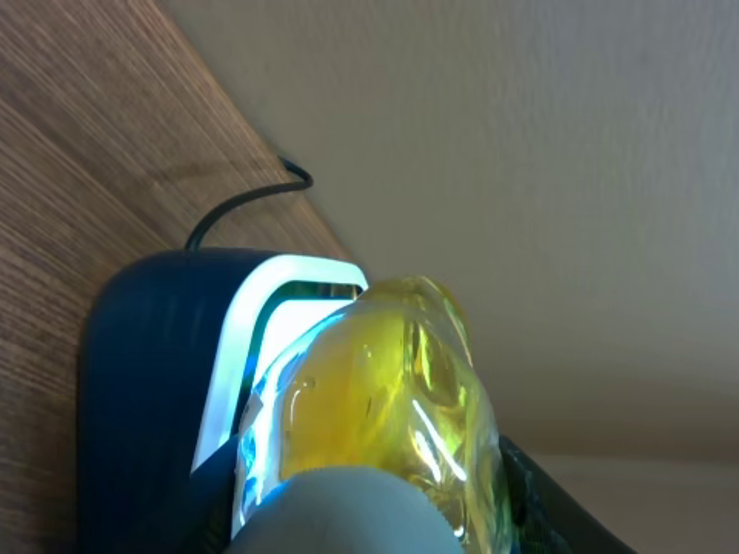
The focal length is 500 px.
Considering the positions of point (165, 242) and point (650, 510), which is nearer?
point (165, 242)

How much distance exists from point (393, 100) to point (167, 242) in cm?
13.7

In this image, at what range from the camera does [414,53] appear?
0.792 ft

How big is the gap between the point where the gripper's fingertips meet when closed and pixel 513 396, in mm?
533

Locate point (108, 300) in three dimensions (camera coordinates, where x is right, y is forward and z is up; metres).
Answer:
(-0.090, 0.172, -0.008)

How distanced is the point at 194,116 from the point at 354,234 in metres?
0.153

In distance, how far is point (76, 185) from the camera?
188 mm

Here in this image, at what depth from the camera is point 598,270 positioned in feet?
1.178

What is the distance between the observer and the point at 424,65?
246 millimetres

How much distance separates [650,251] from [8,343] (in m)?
0.353

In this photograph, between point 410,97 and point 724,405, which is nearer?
point 410,97

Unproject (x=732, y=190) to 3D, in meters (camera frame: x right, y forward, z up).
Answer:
(0.204, 0.277, 0.049)

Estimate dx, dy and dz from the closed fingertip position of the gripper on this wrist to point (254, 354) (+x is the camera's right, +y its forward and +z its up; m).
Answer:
(-0.034, 0.052, 0.012)

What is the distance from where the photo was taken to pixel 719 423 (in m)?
0.551

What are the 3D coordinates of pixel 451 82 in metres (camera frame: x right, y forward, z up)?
(0.042, 0.252, 0.099)

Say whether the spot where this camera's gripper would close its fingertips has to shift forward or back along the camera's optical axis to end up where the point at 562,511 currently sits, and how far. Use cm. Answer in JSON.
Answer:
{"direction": "back", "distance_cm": 3.0}

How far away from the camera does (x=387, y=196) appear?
0.332m

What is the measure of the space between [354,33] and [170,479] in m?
0.205

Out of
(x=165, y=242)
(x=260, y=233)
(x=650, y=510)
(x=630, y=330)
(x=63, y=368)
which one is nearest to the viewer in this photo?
(x=63, y=368)

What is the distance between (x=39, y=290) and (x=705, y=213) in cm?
34.1

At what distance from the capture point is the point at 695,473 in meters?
0.665

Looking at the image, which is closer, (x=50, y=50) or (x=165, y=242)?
(x=50, y=50)

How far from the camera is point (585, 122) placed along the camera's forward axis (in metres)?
0.257

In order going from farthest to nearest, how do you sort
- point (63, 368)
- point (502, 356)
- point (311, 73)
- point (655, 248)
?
point (502, 356) → point (655, 248) → point (311, 73) → point (63, 368)

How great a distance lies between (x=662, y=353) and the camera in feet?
1.453

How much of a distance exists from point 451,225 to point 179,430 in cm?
24.4

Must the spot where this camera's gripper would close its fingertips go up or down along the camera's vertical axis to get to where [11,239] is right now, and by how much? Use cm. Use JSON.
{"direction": "up", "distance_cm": 4.7}
